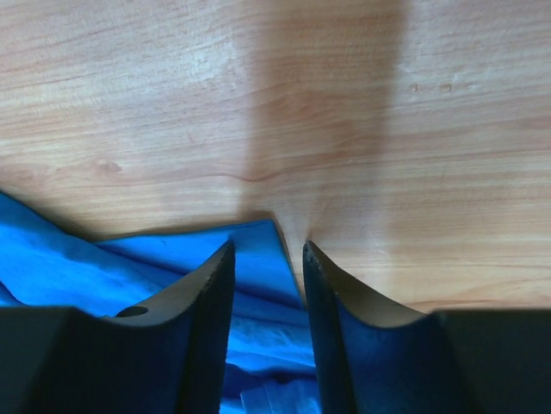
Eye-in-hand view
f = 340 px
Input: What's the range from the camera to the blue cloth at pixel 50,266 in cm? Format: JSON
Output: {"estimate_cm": 16.0}
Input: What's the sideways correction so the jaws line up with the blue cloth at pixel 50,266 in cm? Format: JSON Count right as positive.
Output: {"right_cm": -10.6}
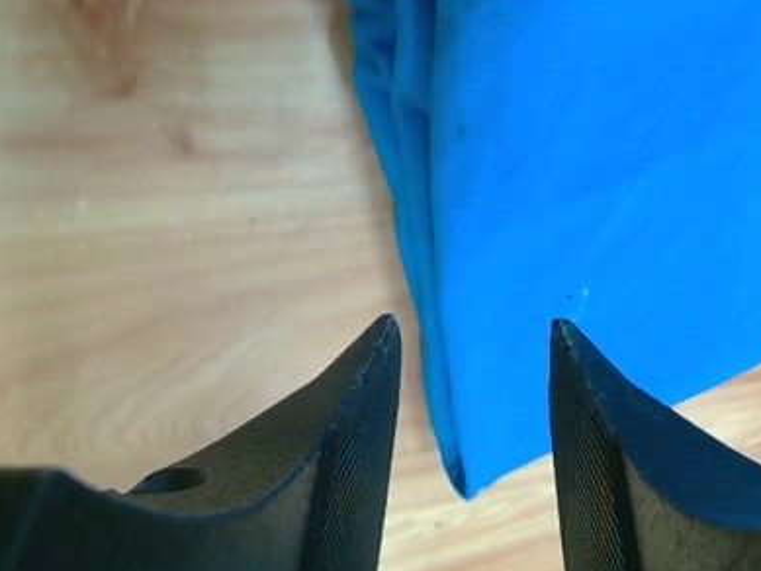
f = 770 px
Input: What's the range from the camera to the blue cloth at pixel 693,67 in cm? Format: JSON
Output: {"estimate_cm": 20.5}
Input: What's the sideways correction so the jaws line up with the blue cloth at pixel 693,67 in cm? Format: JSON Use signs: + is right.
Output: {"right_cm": 5.8}
